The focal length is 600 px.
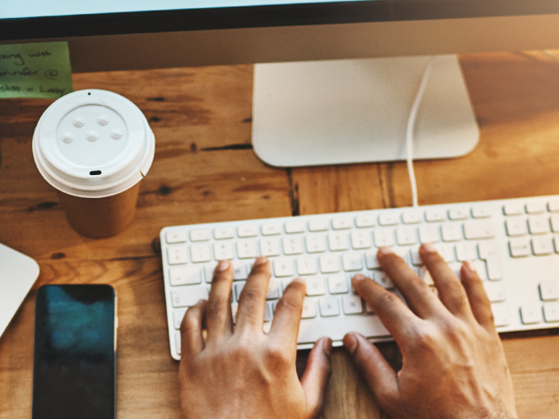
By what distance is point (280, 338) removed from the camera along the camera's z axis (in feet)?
1.81

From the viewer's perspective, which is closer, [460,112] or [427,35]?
[427,35]

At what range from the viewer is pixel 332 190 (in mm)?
649

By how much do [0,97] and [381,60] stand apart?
0.40 m

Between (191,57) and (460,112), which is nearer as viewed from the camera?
(191,57)

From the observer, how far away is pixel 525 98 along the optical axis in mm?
709

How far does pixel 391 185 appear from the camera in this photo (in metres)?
0.66

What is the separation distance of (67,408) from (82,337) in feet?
0.21

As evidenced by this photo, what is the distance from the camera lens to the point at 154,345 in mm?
581

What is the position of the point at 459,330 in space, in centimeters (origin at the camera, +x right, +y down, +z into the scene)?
(17, 12, 58)

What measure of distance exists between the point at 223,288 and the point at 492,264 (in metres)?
0.27

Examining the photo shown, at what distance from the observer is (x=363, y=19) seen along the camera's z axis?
0.51 metres

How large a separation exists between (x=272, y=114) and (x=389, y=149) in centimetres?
13

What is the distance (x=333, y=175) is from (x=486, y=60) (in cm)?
25

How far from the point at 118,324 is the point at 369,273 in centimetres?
25

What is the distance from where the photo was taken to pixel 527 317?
23.3 inches

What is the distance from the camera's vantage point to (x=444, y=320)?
0.58 metres

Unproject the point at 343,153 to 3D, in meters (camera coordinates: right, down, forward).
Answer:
(0.07, -0.06, 0.65)

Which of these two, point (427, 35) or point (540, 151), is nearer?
point (427, 35)

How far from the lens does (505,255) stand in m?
0.61

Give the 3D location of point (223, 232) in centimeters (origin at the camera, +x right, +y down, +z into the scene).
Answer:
(-6, 2, 60)
